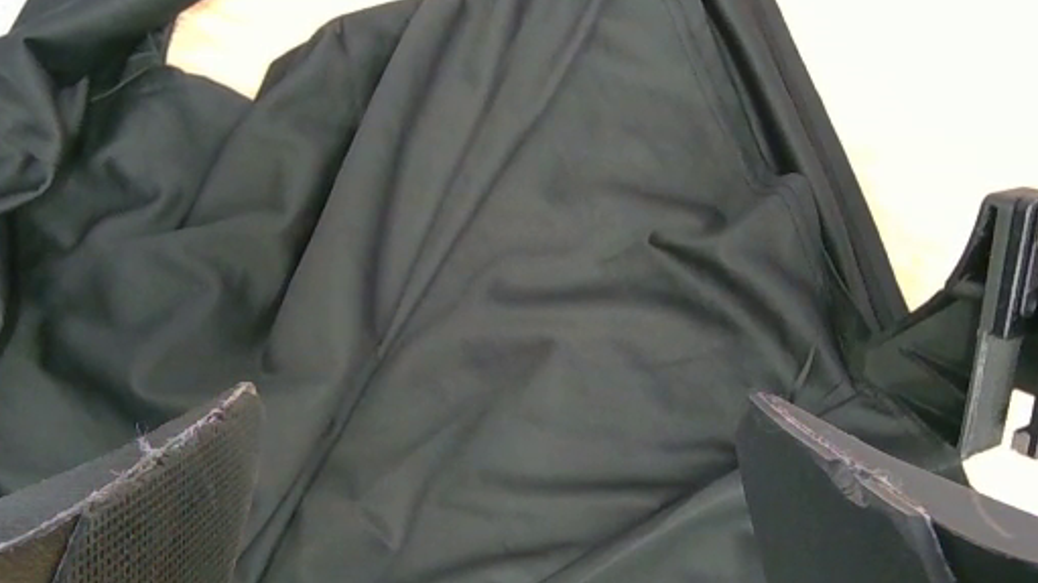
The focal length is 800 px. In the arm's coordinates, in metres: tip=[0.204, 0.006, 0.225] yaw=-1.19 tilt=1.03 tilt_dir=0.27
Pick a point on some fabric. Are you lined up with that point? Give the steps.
Fabric: pixel (506, 240)
Going straight down, the gripper lands at: (429, 419)
Offset right in the picture ≈ 0.035 m
Offset up in the picture ≈ 0.082 m
Picture right, in the arm's axes = (cos(yaw), sin(yaw)) = (cos(-1.19), sin(-1.19)) = (0.372, -0.928)
Picture up, in the arm's axes = (-sin(yaw), cos(yaw)) = (0.928, 0.372)
Move = offset right × picture right + offset up × picture up = 0.035 × (0.372, -0.928) + 0.082 × (0.928, 0.372) = (0.089, -0.002) m
Goal = tip + move = (0.204, 0.006) + (0.089, -0.002) = (0.293, 0.004) m
Distance to move = √(0.089² + (-0.002)²) = 0.089 m
Lined up (within 0.02 m)? 0.089 ≥ 0.02, so no
